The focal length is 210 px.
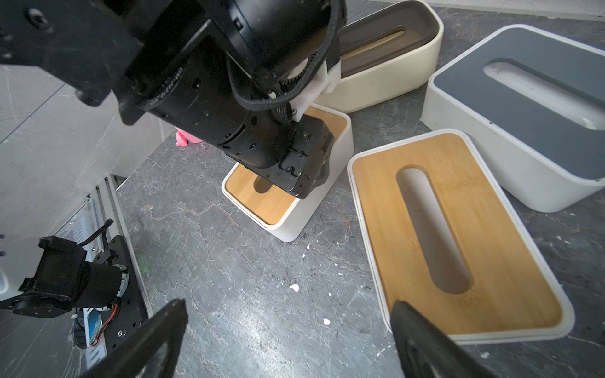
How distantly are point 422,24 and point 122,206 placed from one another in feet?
2.130

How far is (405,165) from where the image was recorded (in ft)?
0.756

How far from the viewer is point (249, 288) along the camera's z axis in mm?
294

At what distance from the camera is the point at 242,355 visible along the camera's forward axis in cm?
26.0

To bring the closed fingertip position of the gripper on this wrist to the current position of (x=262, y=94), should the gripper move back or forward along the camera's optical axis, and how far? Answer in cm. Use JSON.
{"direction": "forward", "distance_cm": 2.0}

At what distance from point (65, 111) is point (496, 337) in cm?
74.8

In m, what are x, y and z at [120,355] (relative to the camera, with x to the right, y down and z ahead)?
(-0.052, 0.047, 0.064)

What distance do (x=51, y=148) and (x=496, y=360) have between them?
80.3 centimetres

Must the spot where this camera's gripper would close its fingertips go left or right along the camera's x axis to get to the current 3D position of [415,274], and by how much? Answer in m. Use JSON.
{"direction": "right", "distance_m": 0.109}

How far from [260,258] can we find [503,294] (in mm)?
254

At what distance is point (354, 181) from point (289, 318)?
17.4 cm

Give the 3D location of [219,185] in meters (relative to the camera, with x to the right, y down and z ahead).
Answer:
(-0.137, -0.007, 0.400)

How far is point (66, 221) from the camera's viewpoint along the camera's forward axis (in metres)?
0.557

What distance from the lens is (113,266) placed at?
364mm

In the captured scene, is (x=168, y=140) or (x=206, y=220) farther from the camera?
(x=168, y=140)

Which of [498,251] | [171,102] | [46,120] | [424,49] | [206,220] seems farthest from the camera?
[46,120]

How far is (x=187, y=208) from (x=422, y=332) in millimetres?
410

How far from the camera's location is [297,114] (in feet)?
0.614

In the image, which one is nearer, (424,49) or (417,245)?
(417,245)

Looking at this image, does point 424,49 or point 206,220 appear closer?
point 424,49

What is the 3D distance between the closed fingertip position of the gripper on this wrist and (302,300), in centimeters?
18.6

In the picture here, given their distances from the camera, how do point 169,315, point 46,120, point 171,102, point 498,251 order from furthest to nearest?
1. point 46,120
2. point 498,251
3. point 171,102
4. point 169,315

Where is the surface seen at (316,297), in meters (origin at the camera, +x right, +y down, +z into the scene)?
(0.030, 0.123, 0.259)

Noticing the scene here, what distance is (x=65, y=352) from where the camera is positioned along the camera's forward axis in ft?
1.166

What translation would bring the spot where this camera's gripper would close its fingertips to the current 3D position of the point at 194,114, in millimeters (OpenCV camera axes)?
(-54, -89, 21)

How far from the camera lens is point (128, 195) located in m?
0.493

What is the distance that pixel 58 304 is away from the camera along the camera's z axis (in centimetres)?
28.2
